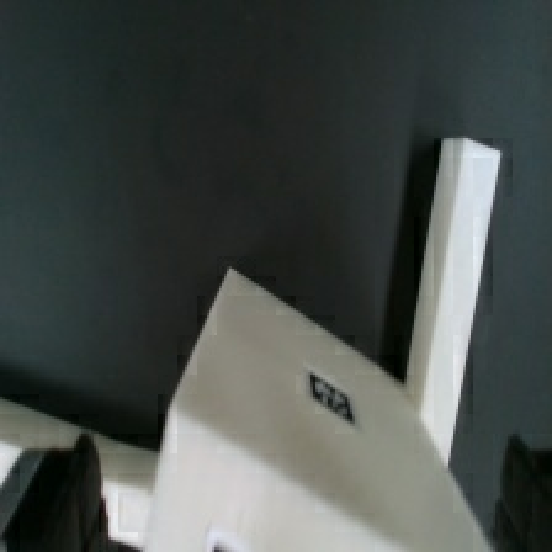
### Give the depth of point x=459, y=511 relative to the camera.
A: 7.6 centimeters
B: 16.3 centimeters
B

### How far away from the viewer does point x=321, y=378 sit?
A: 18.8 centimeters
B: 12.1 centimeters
A

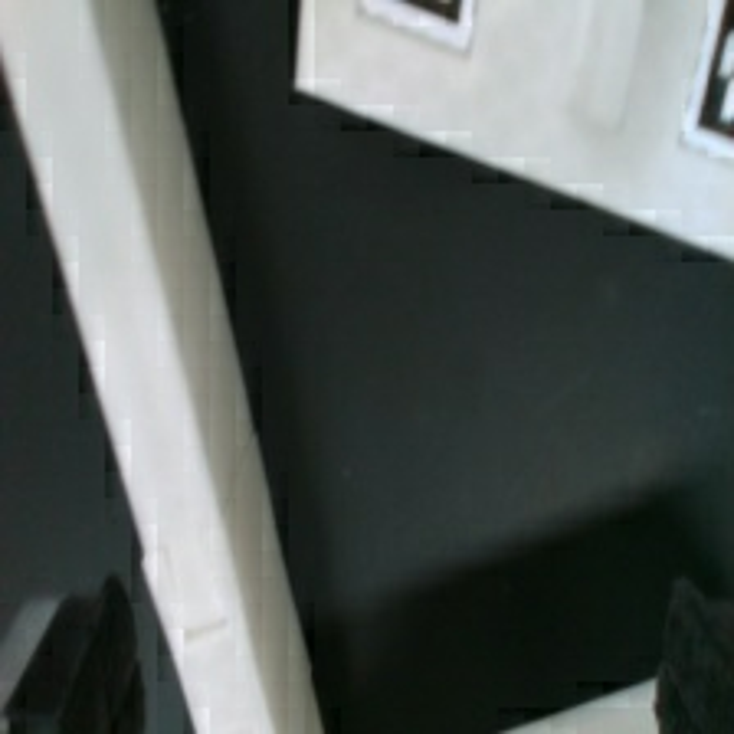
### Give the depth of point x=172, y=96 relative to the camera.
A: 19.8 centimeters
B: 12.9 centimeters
B

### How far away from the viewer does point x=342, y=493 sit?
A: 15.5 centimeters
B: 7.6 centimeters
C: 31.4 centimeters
A

